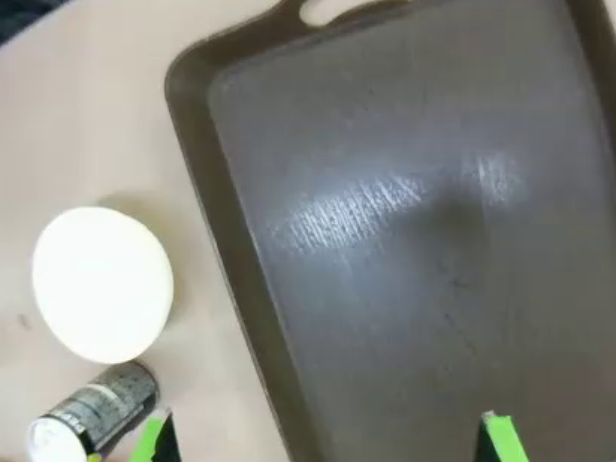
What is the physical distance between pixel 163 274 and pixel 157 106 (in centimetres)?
12.2

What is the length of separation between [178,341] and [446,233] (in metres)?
0.219

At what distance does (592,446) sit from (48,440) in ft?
1.285

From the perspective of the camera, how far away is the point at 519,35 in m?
0.314

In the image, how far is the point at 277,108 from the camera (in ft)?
1.178

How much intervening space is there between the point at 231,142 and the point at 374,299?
14.6 cm

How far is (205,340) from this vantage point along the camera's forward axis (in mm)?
405

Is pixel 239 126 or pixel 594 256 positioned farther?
pixel 239 126

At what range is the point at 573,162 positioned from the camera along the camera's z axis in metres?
0.318

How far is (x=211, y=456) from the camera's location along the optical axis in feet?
1.389

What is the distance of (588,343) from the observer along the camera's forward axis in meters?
0.333

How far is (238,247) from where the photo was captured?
37.2 centimetres

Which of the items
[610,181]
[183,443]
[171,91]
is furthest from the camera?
[183,443]

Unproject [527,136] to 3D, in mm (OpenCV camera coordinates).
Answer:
(138, -62, 323)

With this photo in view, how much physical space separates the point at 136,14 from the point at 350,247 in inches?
9.28

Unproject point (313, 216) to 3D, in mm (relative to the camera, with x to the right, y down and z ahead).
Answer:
(3, -10, 365)

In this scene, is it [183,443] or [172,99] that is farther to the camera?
[183,443]

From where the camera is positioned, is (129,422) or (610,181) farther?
(129,422)

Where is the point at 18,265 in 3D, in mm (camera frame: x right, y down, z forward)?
(-260, 26, 440)

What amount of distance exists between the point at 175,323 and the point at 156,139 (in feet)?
0.462

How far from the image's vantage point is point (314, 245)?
0.368 meters

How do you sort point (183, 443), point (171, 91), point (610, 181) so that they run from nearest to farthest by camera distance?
point (610, 181)
point (171, 91)
point (183, 443)

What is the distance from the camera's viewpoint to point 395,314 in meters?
0.362
